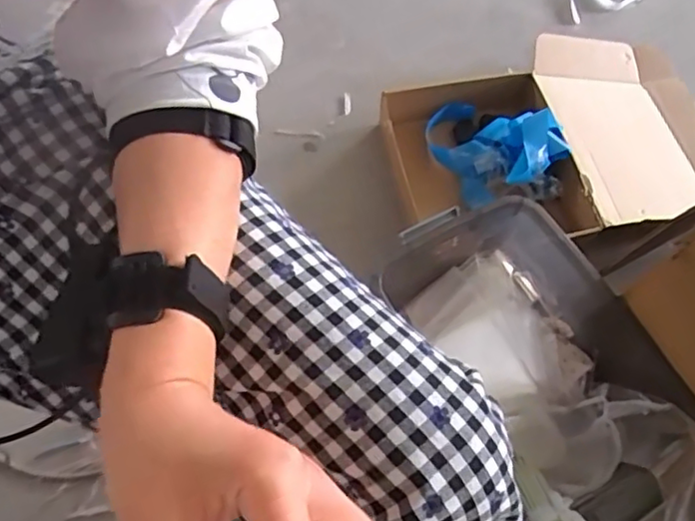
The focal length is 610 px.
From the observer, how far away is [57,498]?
31.82 inches

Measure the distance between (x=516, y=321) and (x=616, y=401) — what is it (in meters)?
0.159

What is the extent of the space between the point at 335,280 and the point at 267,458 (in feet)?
0.449

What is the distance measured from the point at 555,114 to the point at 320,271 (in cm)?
79.2

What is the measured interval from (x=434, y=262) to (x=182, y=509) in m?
0.699

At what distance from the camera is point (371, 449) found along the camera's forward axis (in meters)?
0.307

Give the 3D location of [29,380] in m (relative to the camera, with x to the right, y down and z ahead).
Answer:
(-0.198, 0.075, 0.395)

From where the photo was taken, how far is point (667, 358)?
0.690 metres

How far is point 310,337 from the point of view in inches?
12.76

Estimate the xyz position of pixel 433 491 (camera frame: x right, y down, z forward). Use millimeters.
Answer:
(43, 114, 300)

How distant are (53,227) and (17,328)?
67 millimetres

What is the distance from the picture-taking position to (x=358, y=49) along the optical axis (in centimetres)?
113.9

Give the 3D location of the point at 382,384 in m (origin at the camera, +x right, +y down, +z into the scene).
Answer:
(0.018, 0.064, 0.315)

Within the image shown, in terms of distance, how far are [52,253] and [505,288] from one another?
631 millimetres

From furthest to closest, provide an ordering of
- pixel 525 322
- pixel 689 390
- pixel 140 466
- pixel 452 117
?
pixel 452 117 > pixel 525 322 > pixel 689 390 > pixel 140 466

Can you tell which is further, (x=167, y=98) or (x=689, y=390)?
(x=689, y=390)

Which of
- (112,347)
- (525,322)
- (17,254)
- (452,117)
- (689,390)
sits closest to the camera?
(112,347)

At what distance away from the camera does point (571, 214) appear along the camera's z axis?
0.979m

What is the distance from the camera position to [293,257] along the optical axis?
0.354 meters

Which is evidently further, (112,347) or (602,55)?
(602,55)

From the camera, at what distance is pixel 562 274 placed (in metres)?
0.795

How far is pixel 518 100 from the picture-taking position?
1074 millimetres

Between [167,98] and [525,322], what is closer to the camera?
[167,98]
